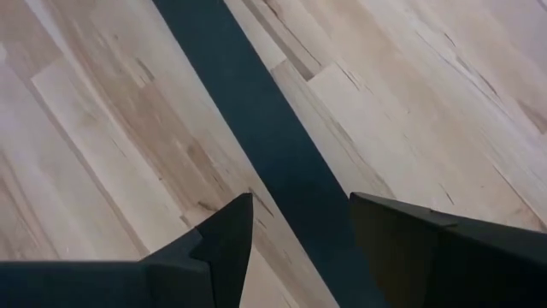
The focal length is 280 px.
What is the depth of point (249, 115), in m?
0.270
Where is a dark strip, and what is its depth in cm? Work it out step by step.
Position in the image: (278, 145)
Edges: (251, 163), (304, 130)
Size in the image = sqrt((304 - 251)**2 + (163 - 130)**2) = 62 px
Real size ~ 6.0 cm
Distance = focal length * real size / size in the image = 280 * 6.0 / 62 = 27.1 cm
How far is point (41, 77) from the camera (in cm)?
28.5
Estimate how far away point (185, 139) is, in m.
0.273
